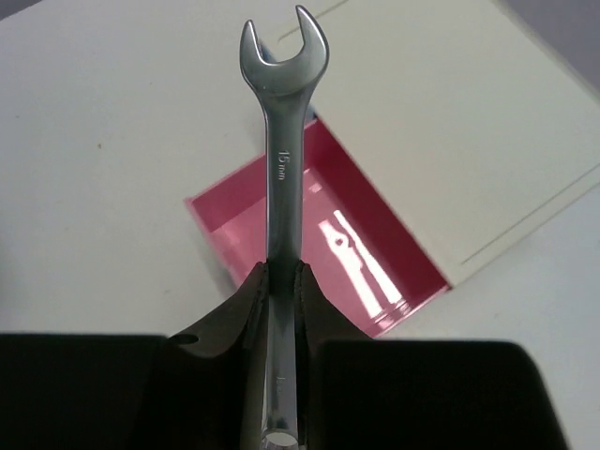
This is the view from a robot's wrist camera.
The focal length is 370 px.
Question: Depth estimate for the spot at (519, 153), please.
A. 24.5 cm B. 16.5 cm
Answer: A

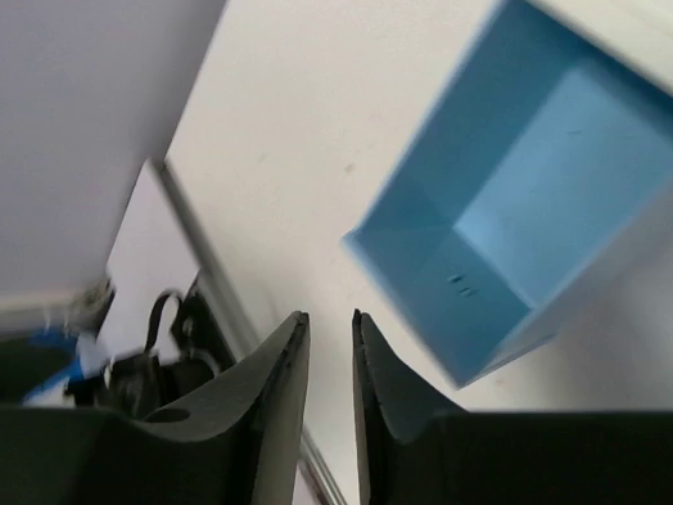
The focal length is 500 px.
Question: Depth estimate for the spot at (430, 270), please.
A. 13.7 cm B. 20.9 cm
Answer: B

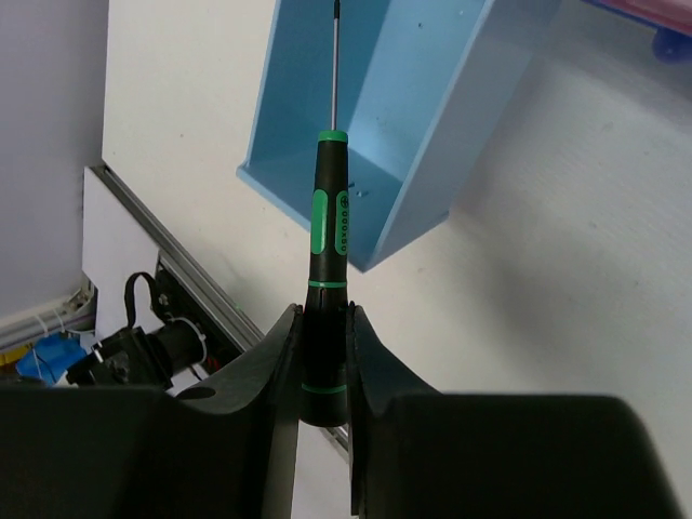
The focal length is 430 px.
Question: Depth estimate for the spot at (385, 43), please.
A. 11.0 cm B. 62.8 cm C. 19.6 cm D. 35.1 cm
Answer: C

